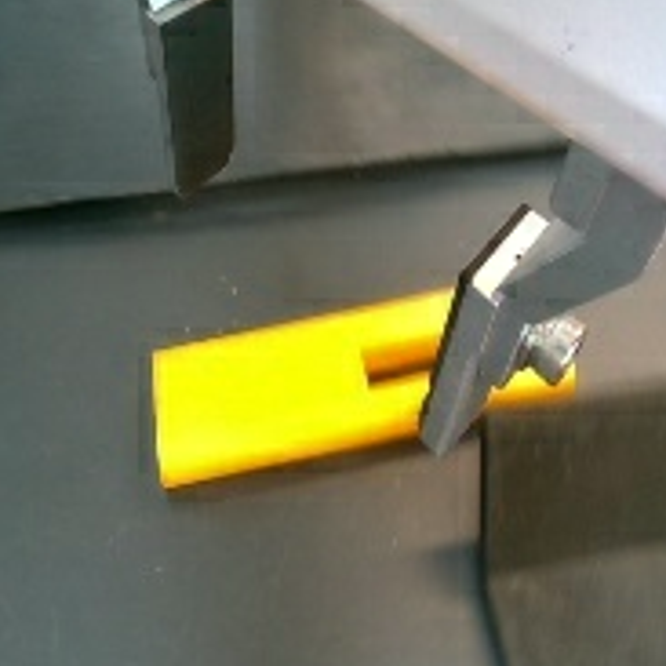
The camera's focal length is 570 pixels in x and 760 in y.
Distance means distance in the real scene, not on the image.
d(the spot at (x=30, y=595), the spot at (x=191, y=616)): 54 mm
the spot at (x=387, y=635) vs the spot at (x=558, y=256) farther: the spot at (x=387, y=635)
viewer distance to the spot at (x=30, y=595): 172 mm
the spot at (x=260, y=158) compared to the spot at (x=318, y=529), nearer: the spot at (x=318, y=529)
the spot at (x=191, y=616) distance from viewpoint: 174 mm
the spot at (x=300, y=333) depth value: 212 mm
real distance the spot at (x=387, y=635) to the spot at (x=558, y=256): 111 mm
